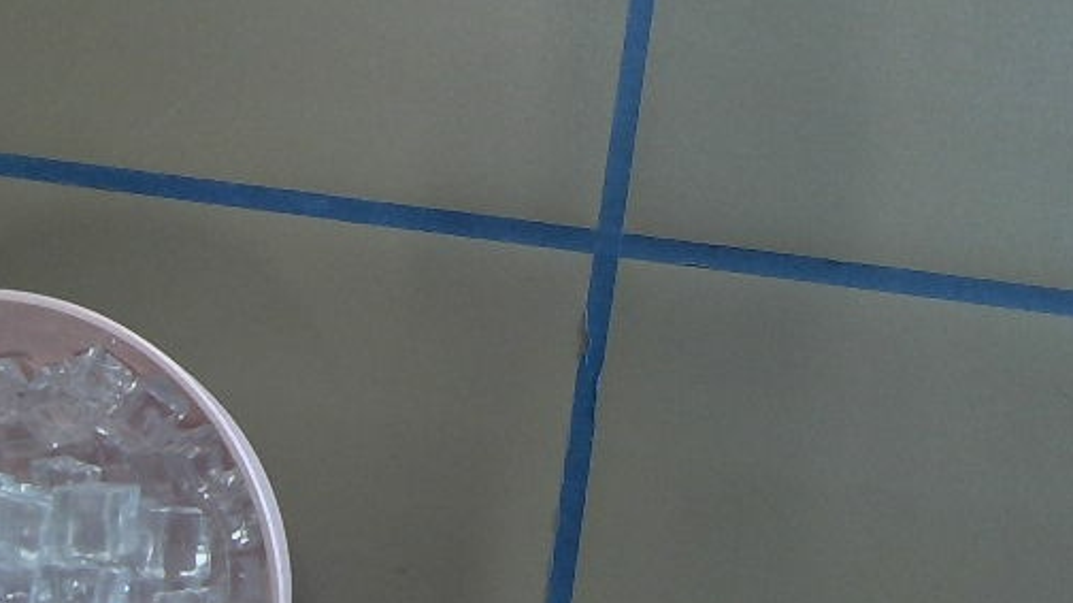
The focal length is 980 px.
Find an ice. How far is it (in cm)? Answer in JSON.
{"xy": [90, 527], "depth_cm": 33.7}
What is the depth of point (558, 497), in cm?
38.7
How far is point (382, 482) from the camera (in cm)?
39.1
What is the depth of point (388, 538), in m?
0.39
